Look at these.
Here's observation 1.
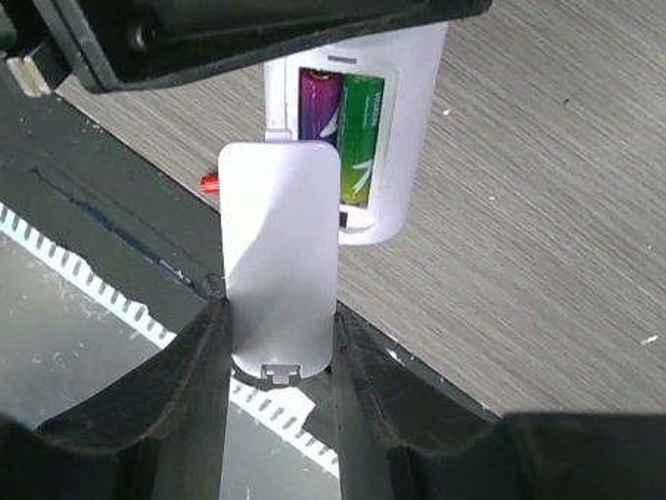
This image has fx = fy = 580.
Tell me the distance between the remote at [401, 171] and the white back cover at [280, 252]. ~48 mm.
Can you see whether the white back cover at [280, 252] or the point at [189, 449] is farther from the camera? The white back cover at [280, 252].
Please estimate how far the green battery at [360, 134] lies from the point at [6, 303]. ~398 mm.
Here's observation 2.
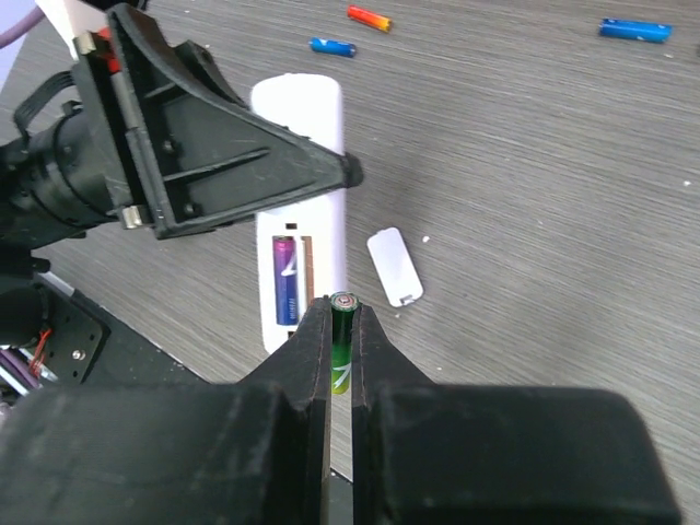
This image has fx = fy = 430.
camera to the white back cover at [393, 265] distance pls ~329 mm.
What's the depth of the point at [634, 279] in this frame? ~276 mm.
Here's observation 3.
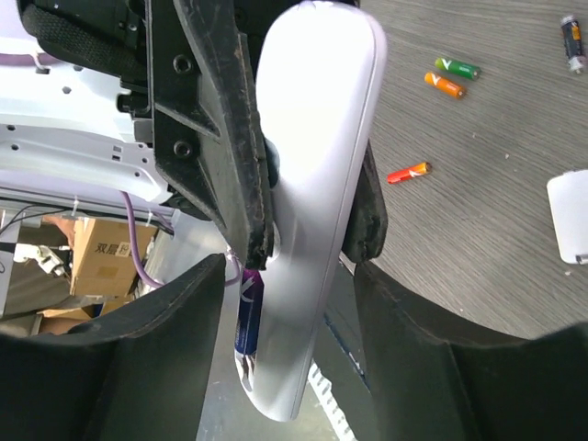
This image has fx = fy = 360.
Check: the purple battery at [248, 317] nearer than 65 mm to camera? No.
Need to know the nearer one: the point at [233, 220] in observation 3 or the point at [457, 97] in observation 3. The point at [233, 220] in observation 3.
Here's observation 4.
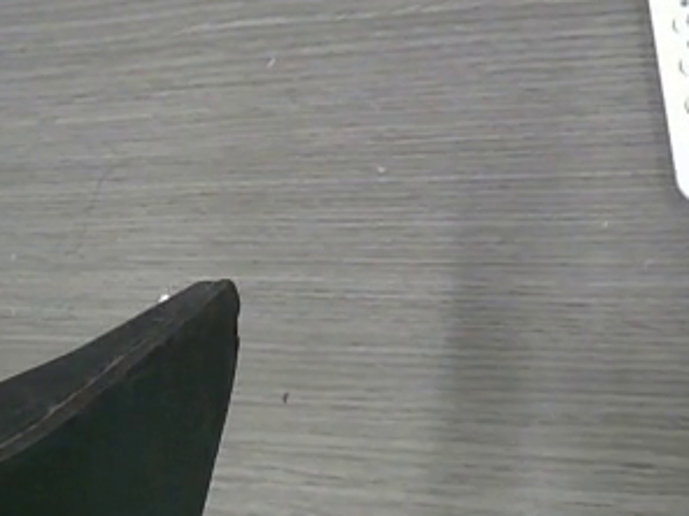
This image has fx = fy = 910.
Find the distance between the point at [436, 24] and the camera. ~274 mm.
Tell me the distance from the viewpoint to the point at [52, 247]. ~319 mm.
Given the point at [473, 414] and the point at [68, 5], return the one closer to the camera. The point at [473, 414].
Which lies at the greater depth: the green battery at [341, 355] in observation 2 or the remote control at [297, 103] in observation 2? The remote control.
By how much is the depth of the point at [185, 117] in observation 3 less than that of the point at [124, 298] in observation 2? 301 mm.
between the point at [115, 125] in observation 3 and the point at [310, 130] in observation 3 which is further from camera The point at [115, 125] in observation 3.
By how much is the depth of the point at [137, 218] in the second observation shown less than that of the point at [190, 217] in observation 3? 559 mm.
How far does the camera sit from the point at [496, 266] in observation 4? ~258 mm.
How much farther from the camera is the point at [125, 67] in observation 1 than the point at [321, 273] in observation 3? 24 mm.
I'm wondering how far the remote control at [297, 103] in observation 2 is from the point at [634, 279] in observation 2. ~239 mm.
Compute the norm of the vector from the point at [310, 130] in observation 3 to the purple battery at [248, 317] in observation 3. ~73 mm.
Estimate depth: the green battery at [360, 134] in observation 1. ~151 mm.
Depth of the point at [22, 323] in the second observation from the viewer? ~411 mm.
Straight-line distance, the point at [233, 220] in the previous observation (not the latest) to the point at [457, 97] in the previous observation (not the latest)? ~290 mm.
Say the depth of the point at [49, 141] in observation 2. ~207 mm.
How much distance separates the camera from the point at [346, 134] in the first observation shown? ~152 mm.
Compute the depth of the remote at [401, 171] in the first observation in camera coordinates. ~163 mm.
